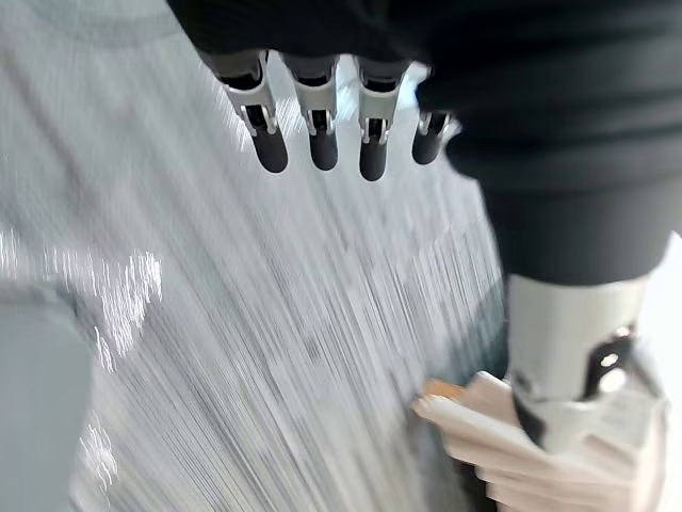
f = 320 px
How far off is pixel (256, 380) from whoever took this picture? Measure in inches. Roughly 28 inches
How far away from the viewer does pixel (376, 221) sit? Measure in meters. Roughly 0.81 meters
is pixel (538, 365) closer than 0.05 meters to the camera No
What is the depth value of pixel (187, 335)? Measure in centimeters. Roughly 60 centimeters
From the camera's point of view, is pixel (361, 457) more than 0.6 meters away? Yes
